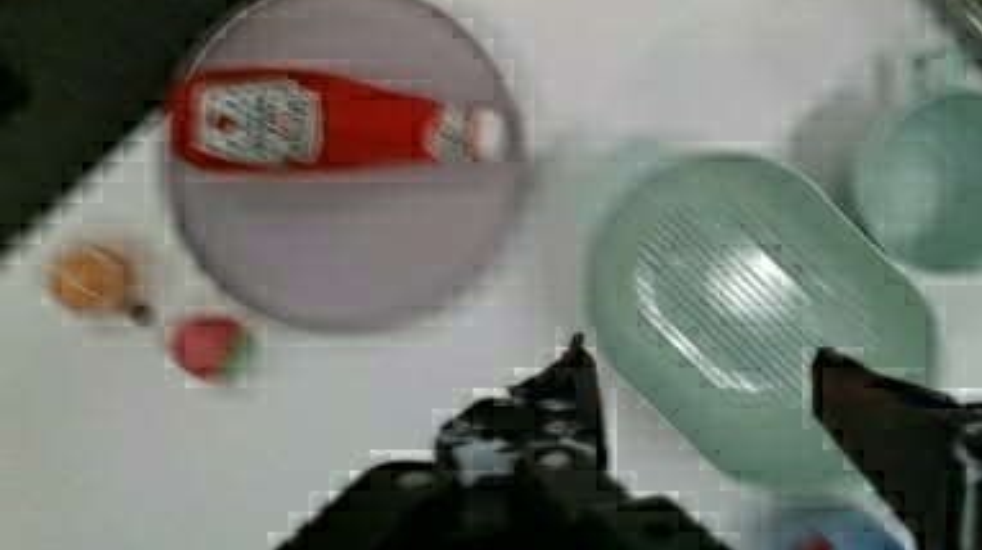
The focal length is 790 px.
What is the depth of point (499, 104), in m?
0.562
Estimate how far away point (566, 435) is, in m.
0.118
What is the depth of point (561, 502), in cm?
9.7
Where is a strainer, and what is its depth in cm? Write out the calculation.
Position in the image: (759, 322)
Edge pixels: (660, 412), (849, 223)
Size in pixels = sqrt((849 - 660)^2 + (412 - 223)^2) = 267 px
Actual size: about 17.8 cm
Distance = focal length * actual size / size in pixels = 790 * 17.8 / 267 = 52.7 cm
